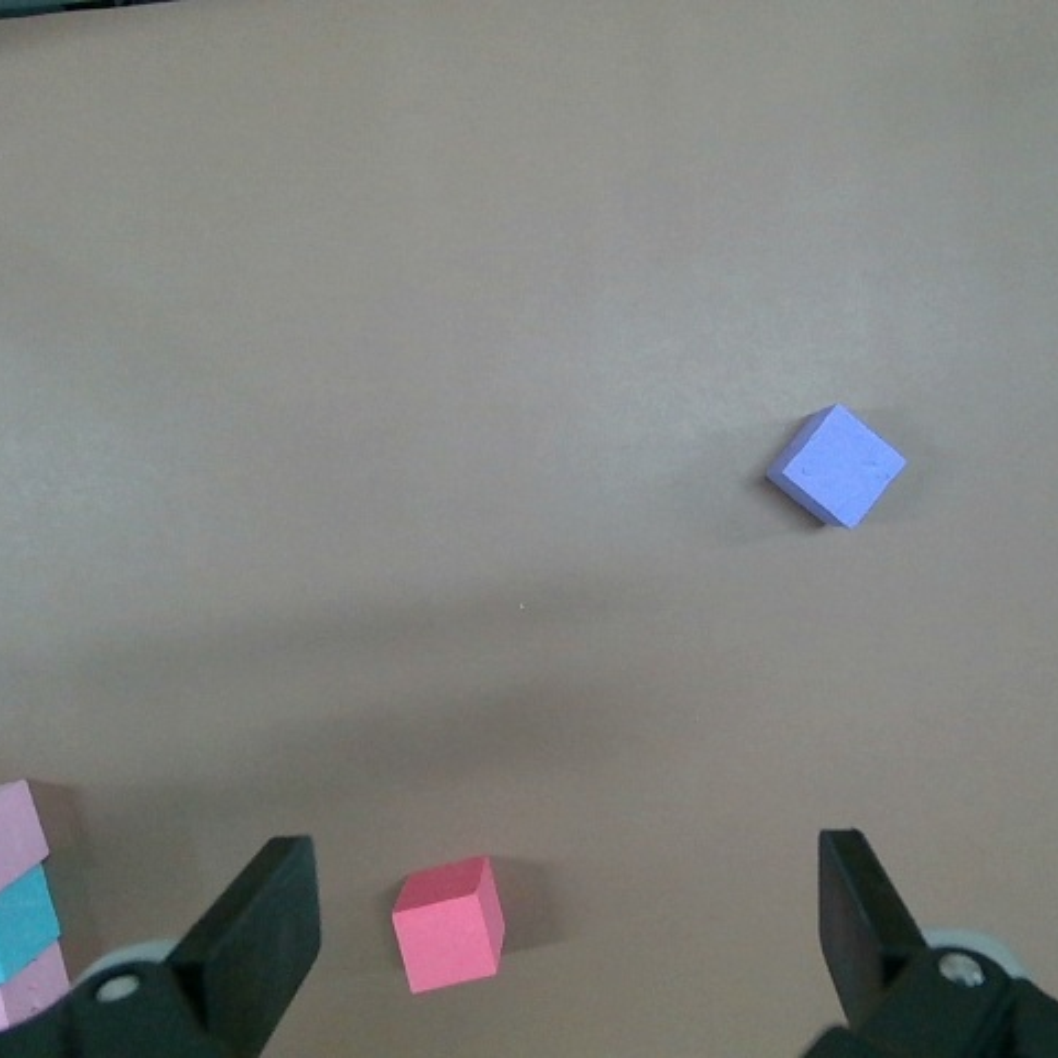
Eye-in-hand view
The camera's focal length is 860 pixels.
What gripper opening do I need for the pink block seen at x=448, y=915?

2.9 inches

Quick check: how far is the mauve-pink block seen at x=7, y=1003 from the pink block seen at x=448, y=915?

11.7 inches

